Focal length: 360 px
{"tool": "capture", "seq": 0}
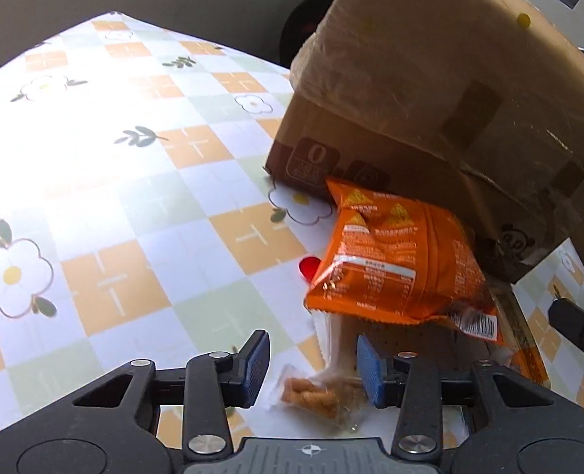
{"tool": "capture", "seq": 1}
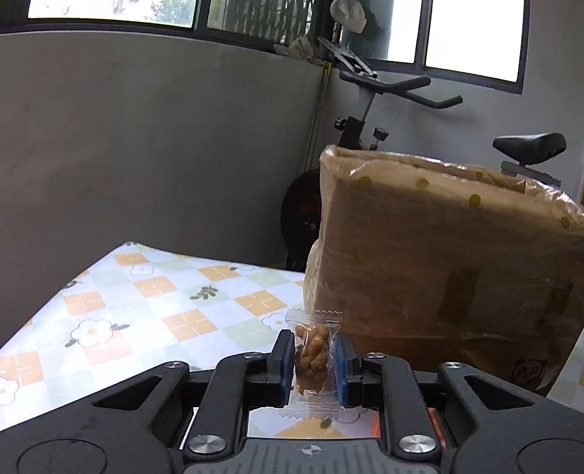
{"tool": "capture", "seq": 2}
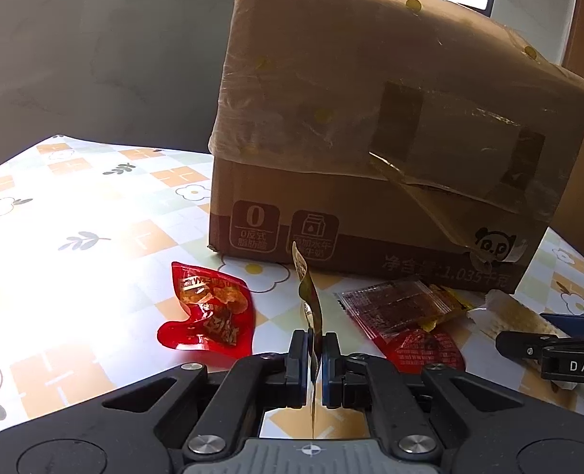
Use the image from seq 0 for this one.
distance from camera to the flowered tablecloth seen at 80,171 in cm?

21.7

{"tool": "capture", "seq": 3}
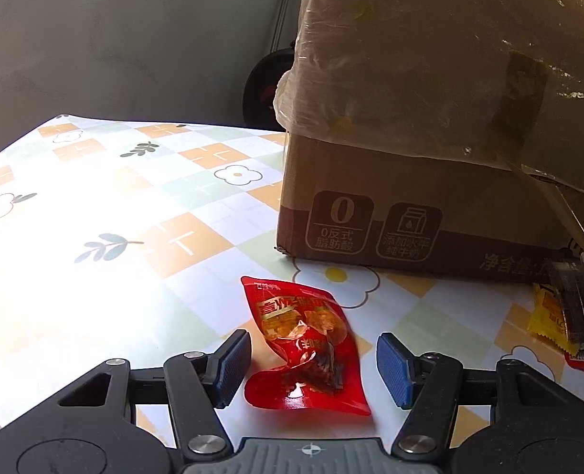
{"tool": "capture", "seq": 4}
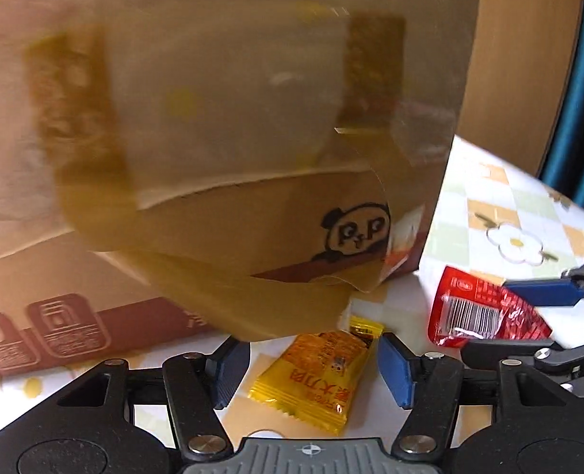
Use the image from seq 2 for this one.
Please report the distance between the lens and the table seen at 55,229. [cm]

27.4

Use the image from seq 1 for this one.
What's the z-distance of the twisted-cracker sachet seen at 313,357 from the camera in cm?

12.9

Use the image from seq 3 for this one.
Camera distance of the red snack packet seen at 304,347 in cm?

15.0

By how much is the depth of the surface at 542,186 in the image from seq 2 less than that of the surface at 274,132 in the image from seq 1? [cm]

128.9

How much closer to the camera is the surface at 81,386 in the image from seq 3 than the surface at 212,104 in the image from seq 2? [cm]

136.3

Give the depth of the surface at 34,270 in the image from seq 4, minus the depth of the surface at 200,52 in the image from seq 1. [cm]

-101.7

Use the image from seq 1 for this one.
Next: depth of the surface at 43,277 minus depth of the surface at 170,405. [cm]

87.1

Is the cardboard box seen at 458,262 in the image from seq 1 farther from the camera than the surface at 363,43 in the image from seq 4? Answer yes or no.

yes

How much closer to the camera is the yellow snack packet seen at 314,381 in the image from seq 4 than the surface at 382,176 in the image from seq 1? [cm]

10.3

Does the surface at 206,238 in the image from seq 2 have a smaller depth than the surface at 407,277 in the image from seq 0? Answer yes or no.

no

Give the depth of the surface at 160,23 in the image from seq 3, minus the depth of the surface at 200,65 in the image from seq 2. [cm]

-30.3

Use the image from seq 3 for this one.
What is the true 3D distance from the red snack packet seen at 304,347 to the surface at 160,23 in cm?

121.7

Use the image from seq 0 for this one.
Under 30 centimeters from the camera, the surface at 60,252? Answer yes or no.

yes

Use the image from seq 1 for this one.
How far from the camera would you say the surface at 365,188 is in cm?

25.5

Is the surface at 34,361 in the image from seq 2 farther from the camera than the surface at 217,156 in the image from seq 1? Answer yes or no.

no

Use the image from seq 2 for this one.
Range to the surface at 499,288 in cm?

29.5

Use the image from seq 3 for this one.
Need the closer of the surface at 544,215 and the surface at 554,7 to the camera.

surface at 554,7

